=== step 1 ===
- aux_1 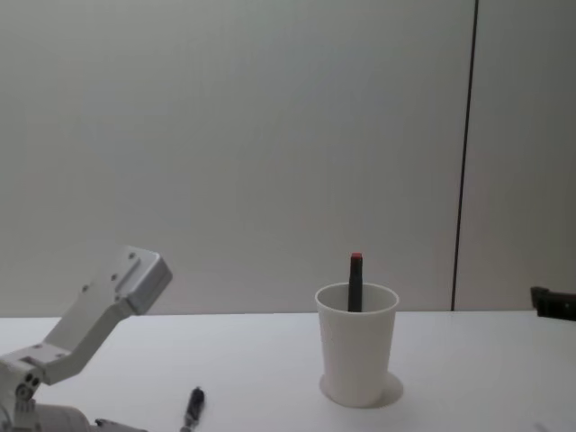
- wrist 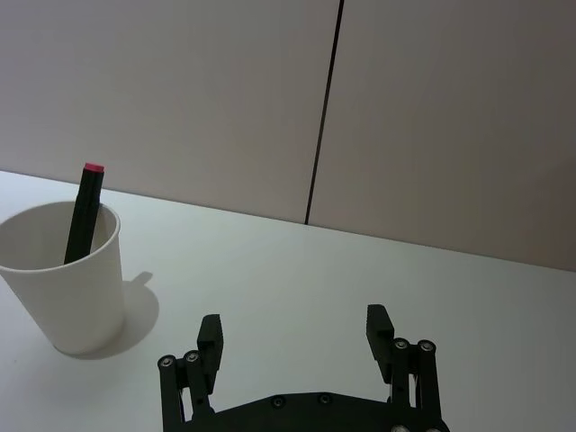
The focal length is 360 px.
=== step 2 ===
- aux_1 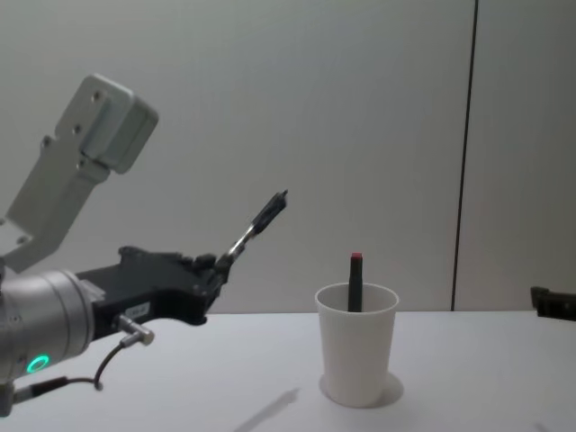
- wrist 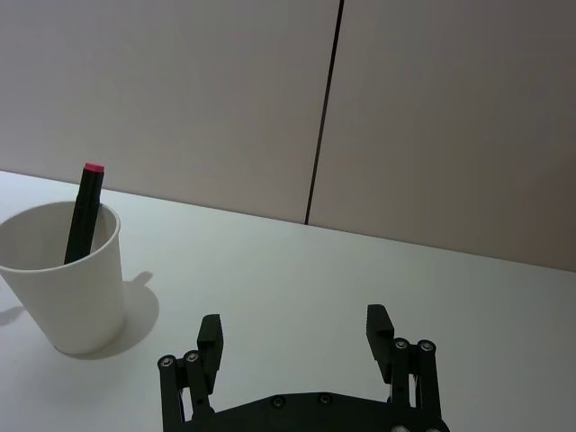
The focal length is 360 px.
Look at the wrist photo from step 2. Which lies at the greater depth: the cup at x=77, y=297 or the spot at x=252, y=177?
the spot at x=252, y=177
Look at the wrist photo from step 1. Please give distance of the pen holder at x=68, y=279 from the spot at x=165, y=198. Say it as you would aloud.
twenty-seven centimetres
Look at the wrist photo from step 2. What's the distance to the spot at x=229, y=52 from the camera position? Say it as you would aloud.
thirty-eight centimetres
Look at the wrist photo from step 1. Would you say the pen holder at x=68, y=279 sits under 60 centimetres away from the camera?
yes
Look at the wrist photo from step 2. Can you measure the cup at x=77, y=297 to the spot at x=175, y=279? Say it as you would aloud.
thirteen centimetres
